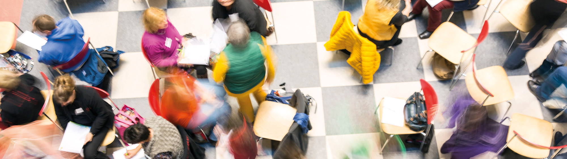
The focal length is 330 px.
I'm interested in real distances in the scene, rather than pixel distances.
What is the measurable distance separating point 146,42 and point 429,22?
328cm

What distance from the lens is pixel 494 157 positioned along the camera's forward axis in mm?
3328

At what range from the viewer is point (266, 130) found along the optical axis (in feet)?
10.4

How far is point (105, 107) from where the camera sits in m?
3.16

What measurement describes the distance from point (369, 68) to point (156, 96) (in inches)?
87.0

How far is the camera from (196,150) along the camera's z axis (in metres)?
3.28

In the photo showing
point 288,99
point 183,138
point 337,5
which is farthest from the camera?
point 337,5

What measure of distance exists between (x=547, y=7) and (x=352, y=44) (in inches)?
77.0

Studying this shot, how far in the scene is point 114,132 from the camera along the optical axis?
3316mm

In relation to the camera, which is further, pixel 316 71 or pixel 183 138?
pixel 316 71

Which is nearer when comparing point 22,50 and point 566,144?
point 566,144

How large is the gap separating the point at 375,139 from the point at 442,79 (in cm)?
113

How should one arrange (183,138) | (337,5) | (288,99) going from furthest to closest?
1. (337,5)
2. (288,99)
3. (183,138)

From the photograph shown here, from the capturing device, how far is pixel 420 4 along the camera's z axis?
4.12 metres

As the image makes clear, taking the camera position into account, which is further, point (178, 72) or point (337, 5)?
point (337, 5)

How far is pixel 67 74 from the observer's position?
2896 mm

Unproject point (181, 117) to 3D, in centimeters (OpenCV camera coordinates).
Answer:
(-93, 34, 298)

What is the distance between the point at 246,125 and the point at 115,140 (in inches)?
69.6

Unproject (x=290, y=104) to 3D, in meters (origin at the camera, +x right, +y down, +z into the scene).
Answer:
(0.07, 0.26, 3.36)

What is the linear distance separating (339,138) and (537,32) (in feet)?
7.97

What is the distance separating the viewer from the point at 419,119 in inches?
121

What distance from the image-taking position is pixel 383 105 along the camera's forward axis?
332cm

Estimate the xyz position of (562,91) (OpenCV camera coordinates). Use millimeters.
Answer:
(2871, 124, 3375)
